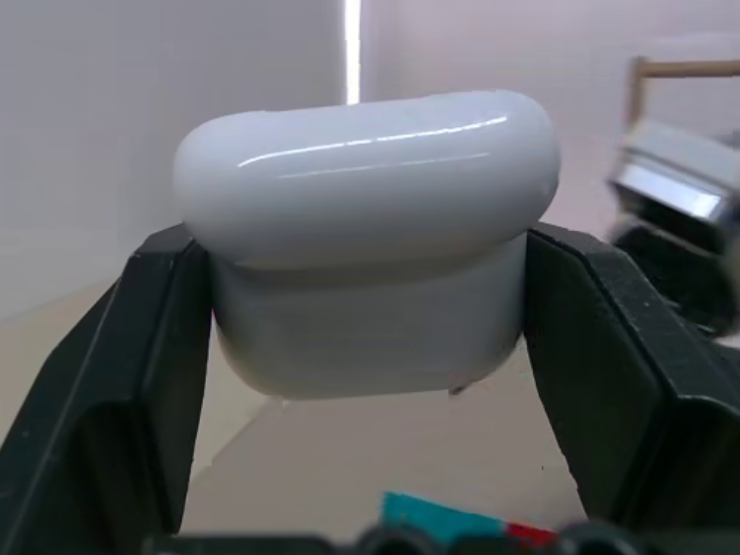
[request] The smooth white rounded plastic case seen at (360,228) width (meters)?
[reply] 0.045 meters
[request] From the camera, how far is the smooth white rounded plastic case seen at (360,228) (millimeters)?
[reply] I'd say 75 millimeters.
